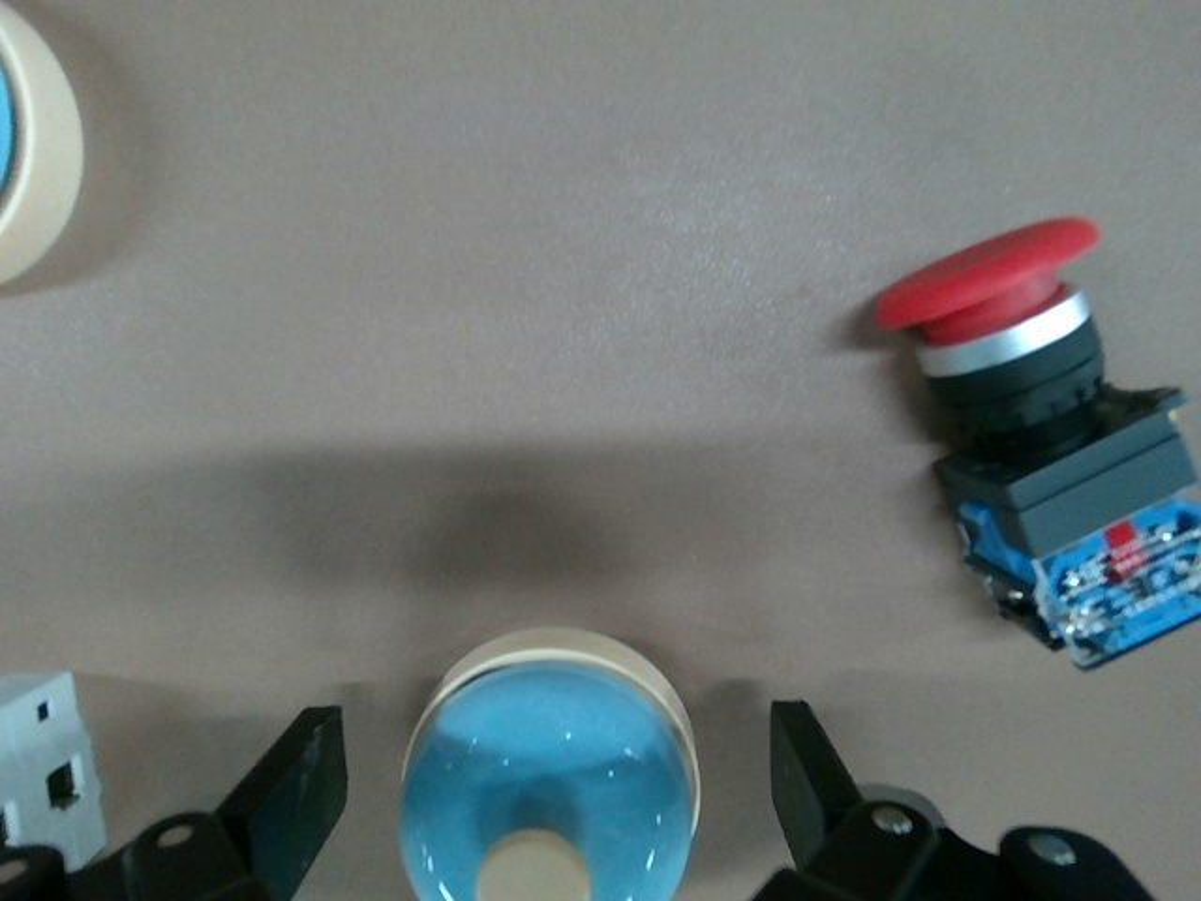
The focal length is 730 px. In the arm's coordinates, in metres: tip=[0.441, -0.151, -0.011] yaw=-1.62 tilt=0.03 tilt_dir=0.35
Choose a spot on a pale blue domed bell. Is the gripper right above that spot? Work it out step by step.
Pale blue domed bell: at (547, 774)
Going straight down, the gripper lands at: (556, 717)
Error right in the image: about 0.000 m
Error up in the image: about 0.003 m
Image right, in the arm's axes = (cos(yaw), sin(yaw)) = (cos(-1.62), sin(-1.62)) = (-0.049, -0.999)
Image up, in the arm's axes = (-sin(yaw), cos(yaw)) = (0.999, -0.049)
Move = error right * image right + error up * image up = 0.000 * (-0.049, -0.999) + 0.003 * (0.999, -0.049) = (0.003, 0.000) m
Goal = tip + move = (0.441, -0.151) + (0.003, 0.000) = (0.444, -0.151) m
Length of the move = sqrt(0.003^2 + 0.000^2) = 0.003 m
Lined up (within 0.02 m)? 0.003 < 0.02, so yes
